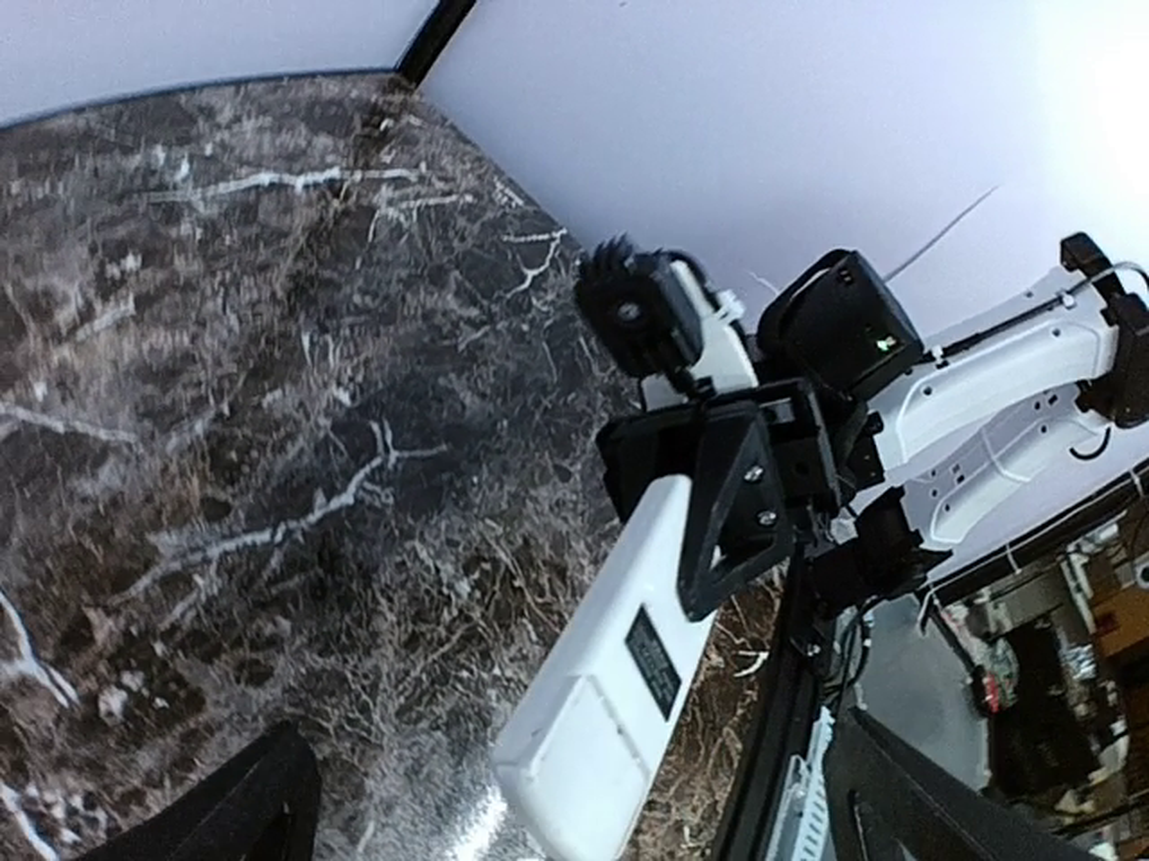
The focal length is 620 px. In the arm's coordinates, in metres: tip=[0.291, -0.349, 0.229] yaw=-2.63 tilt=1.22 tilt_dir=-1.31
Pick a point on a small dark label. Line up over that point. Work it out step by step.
Small dark label: pixel (650, 662)
Going straight down, the gripper lands at: (306, 815)
Error right in the picture ≈ 0.057 m
Error up in the picture ≈ 0.042 m
Picture right, in the arm's axes = (cos(yaw), sin(yaw)) = (cos(-2.63), sin(-2.63)) = (-0.872, -0.490)
Picture up, in the arm's axes = (-sin(yaw), cos(yaw)) = (0.490, -0.872)
Move = error right × picture right + error up × picture up = 0.057 × (-0.872, -0.490) + 0.042 × (0.490, -0.872) = (-0.029, -0.065) m
Target = tip + move = (0.291, -0.349) + (-0.029, -0.065) = (0.262, -0.414) m
Length of the move = √((-0.029)² + (-0.065)²) = 0.071 m
Lined up already (within 0.02 m)? 0.071 ≥ 0.02, so no
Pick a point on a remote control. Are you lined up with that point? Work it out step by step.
Remote control: pixel (611, 720)
Going straight down, the gripper lands at: (306, 815)
Error right in the picture ≈ 0.040 m
Error up in the picture ≈ 0.021 m
Picture right, in the arm's axes = (cos(yaw), sin(yaw)) = (cos(-2.63), sin(-2.63)) = (-0.872, -0.490)
Picture up, in the arm's axes = (-sin(yaw), cos(yaw)) = (0.490, -0.872)
Move = error right × picture right + error up × picture up = 0.040 × (-0.872, -0.490) + 0.021 × (0.490, -0.872) = (-0.025, -0.038) m
Target = tip + move = (0.291, -0.349) + (-0.025, -0.038) = (0.266, -0.387) m
Length of the move = √((-0.025)² + (-0.038)²) = 0.045 m
Lined up (within 0.02 m)? 0.045 ≥ 0.02, so no
